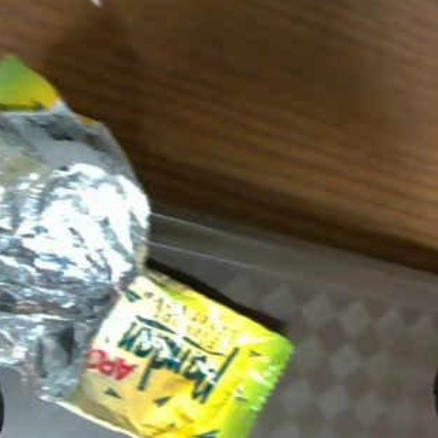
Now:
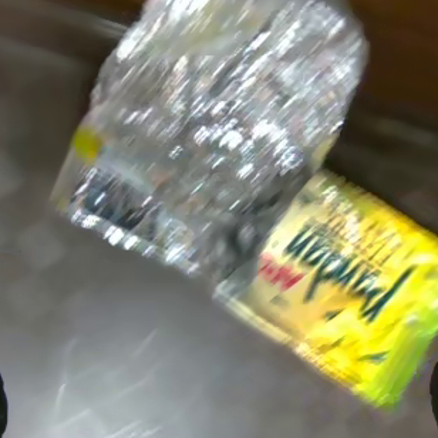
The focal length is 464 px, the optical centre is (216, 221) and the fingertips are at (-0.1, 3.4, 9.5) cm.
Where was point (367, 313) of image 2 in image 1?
[198, 395]
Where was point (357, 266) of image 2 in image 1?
[187, 352]
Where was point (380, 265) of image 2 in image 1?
[207, 349]
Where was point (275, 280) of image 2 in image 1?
[109, 373]
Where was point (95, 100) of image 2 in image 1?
out of view
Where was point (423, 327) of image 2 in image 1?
[247, 403]
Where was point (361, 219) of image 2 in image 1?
[186, 311]
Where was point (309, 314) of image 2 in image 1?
[142, 402]
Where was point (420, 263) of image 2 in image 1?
[242, 345]
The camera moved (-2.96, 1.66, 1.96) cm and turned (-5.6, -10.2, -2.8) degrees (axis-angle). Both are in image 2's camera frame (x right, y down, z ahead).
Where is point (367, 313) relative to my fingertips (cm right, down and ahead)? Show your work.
Same point in image 1: (198, 395)
Lens distortion: small
Corrected for the turn = (198, 395) rotated by (5.6, 10.2, 2.8) degrees = (273, 347)
Shift in x = 273 - 367 = -94 px
Pixels from centre = 273 - 216 = 57 px
Depth = (focal length · move right - pixels from centre · move ahead) / shift = (464 · (-2.96) - 57 · 1.96) / (-94) = (-1373.44 - 111.72) / (-94) = -1485.16 / (-94) = 15.8 cm
Right of the camera = (x - centre x) · depth / focal length = (367 - 216) · 15.8 / 464 = 5.1 cm
Down from the camera = (y - centre y) · depth / focal length = (313 - 221) · 15.8 / 464 = 3.1 cm
Offset = (right, down, depth) - fingertips = (5.1, 3.1, 15.8) - (-0.1, 3.4, 9.5) = (5.2, -0.3, 6.3) cm
Between the fingers? no
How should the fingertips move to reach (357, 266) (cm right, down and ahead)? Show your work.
Same point in image 1: (187, 352)
Lens distortion: small
Corrected for the turn = (187, 352) rotated by (5.6, 10.2, 2.8) degrees = (264, 305)
Shift in x = 264 - 357 = -93 px
Pixels from centre = 264 - 216 = 48 px
Depth = (focal length · move right - pixels from centre · move ahead) / shift = (464 · (-2.96) - 48 · 1.96) / (-93) = (-1373.44 - 94.08) / (-93) = -1467.52 / (-93) = 15.8 cm
Right of the camera = (x - centre x) · depth / focal length = (357 - 216) · 15.8 / 464 = 4.8 cm
Down from the camera = (y - centre y) · depth / focal length = (266 - 221) · 15.8 / 464 = 1.5 cm
Offset = (right, down, depth) - fingertips = (4.8, 1.5, 15.8) - (-0.1, 3.4, 9.5) = (4.9, -1.9, 6.3) cm
Between the fingers? no
